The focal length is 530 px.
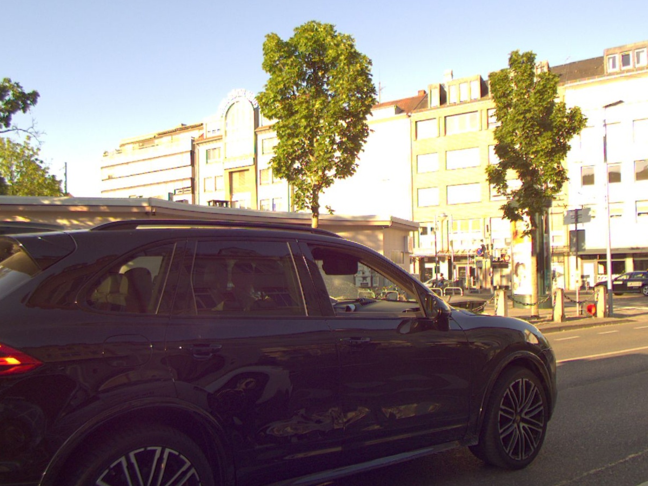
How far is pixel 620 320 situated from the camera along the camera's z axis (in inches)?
664

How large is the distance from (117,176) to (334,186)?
32928mm

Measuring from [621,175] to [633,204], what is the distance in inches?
92.0

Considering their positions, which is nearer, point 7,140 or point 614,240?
point 7,140

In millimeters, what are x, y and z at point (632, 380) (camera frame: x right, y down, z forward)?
(3872, 1686, 7151)

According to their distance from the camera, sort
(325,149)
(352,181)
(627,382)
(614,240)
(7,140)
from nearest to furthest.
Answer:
(627,382) < (325,149) < (7,140) < (614,240) < (352,181)

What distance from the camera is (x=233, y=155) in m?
61.2

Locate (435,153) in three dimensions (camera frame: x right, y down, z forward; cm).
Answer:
(1031, -810, 5176)

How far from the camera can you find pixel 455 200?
50821 millimetres

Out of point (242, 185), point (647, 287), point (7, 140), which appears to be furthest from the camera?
point (242, 185)

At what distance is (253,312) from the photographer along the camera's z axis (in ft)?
9.62

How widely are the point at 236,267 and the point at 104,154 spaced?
7663cm

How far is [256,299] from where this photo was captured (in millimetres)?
2868

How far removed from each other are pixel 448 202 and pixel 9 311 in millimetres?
50678

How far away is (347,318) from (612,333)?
12.1 m

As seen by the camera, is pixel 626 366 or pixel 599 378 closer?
pixel 599 378

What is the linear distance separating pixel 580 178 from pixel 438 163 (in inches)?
509

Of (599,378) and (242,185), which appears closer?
(599,378)

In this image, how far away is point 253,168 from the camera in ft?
198

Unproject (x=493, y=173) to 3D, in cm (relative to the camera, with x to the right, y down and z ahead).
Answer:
(576, -228, 1917)

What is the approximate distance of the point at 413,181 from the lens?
52.6m

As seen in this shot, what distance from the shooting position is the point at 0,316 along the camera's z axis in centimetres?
215

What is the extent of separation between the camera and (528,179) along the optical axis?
57.4 ft
